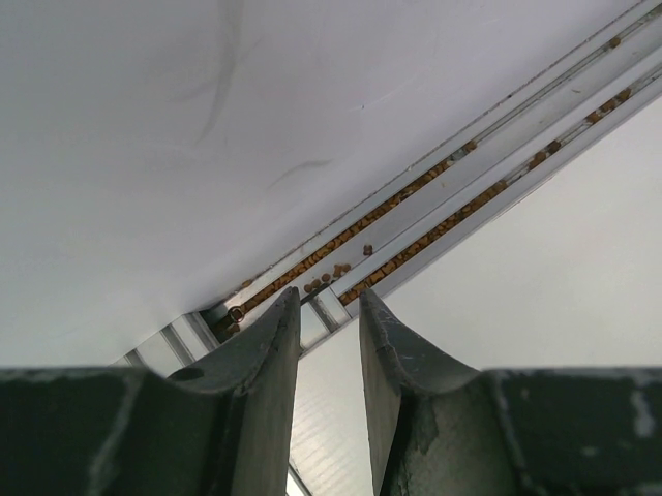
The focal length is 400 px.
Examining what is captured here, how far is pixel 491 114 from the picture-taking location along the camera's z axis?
33.6 cm

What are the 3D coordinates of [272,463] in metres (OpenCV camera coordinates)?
(-0.012, 0.043, 0.081)

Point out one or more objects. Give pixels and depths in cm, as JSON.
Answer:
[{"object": "metal frame rail", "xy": [434, 207], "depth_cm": 32.5}]

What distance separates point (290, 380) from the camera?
11.1 cm

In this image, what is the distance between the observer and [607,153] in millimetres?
284

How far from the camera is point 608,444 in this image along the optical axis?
0.030m

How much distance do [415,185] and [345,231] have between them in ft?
0.226

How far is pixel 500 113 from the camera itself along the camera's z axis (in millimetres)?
336

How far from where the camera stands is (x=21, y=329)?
0.457ft

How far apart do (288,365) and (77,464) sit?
0.252 ft

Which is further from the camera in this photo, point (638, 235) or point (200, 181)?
point (638, 235)

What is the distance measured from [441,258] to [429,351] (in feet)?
0.654

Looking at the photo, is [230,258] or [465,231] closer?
[230,258]

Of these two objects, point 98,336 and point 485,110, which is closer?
point 98,336

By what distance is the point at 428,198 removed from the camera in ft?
1.076

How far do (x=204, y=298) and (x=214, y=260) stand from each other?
0.254ft

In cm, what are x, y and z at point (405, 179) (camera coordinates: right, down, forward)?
(5.9, -5.7, 33.2)

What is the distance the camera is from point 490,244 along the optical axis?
0.920ft
